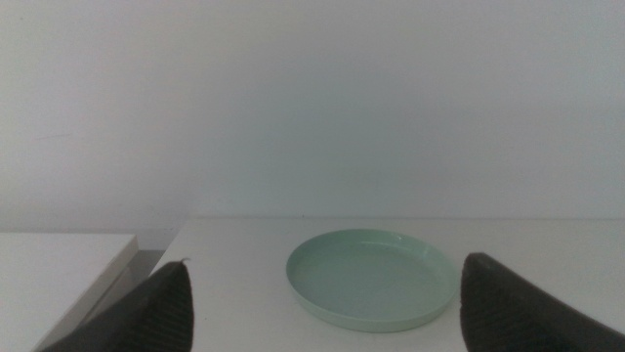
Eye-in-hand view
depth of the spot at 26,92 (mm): 613
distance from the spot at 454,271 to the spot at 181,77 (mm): 426
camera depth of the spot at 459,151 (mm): 628
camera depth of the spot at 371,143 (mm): 626
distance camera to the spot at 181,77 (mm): 602
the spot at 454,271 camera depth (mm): 492
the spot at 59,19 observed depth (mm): 581
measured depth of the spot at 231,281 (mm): 507
